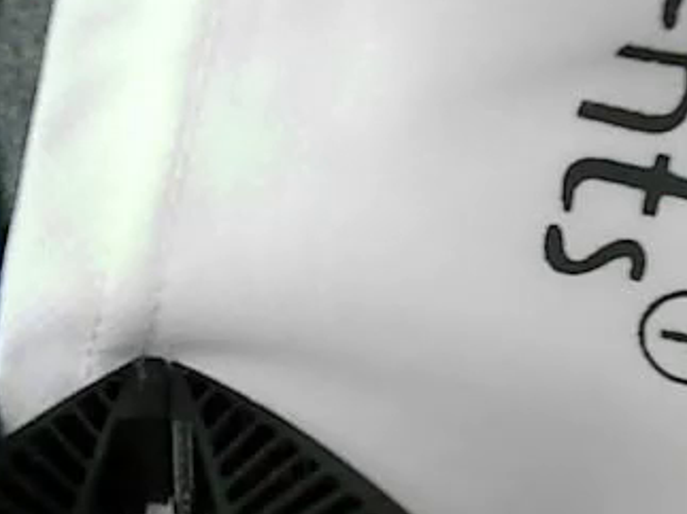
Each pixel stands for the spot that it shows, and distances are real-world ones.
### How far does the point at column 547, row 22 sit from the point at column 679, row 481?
about 6.2 cm

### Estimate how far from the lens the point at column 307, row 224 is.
about 12.1 cm

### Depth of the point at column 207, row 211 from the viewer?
about 11.8 cm

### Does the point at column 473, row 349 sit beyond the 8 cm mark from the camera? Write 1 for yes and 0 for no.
1

